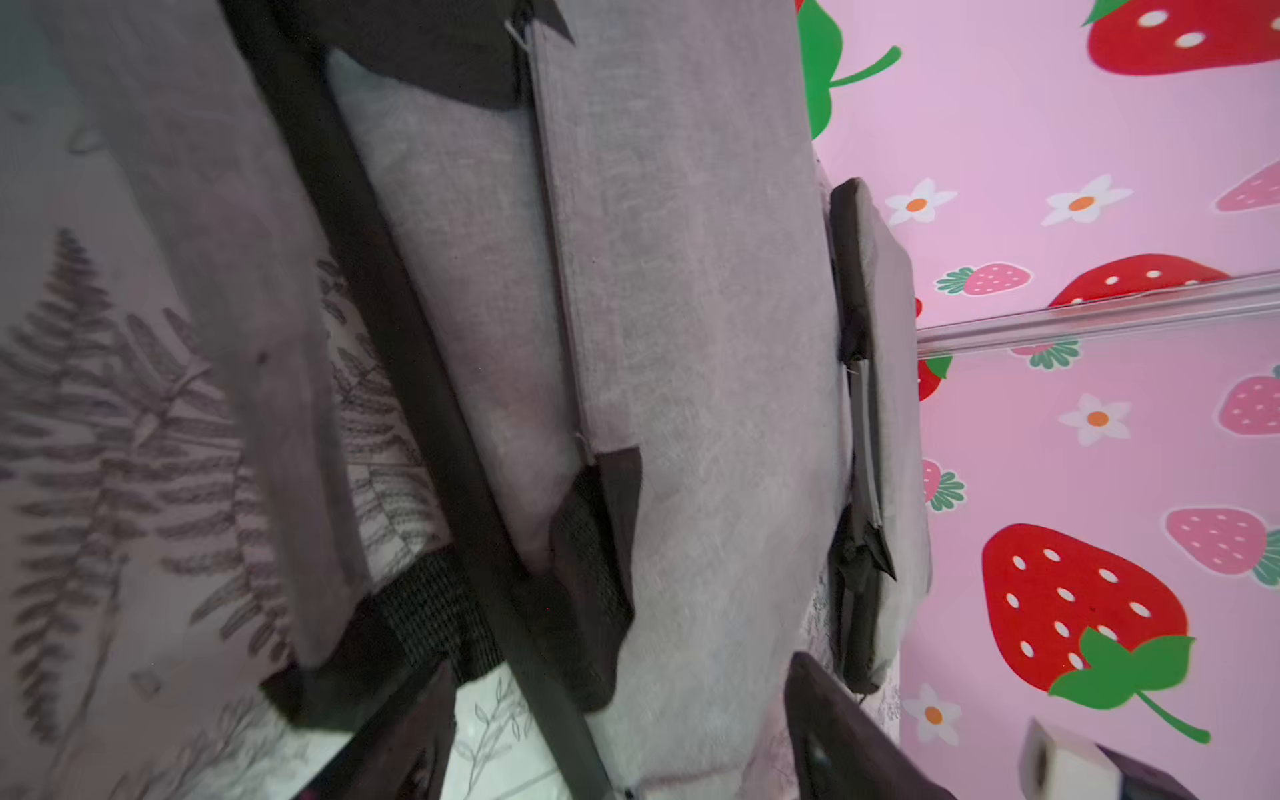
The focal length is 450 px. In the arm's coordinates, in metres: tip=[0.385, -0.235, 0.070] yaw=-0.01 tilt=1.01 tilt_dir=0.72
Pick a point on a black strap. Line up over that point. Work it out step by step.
Black strap: at (287, 68)
Where the gripper would land: (567, 644)
Error right in the image ~ -0.062 m
Error up in the image ~ 0.103 m
Image right, in the arm's axes = (cos(yaw), sin(yaw)) = (cos(-0.01), sin(-0.01)) = (1.000, -0.010)
Image up, in the arm's axes = (-sin(yaw), cos(yaw)) = (0.010, 1.000)
Move = error right * image right + error up * image up = -0.062 * (1.000, -0.010) + 0.103 * (0.010, 1.000) = (-0.061, 0.104) m
Goal = tip + move = (0.385, -0.235) + (-0.061, 0.104) = (0.324, -0.131) m
Length of the move = sqrt((-0.061)**2 + 0.104**2) = 0.121 m
Lined up before moving (within 0.02 m)? 0.121 >= 0.02, so no
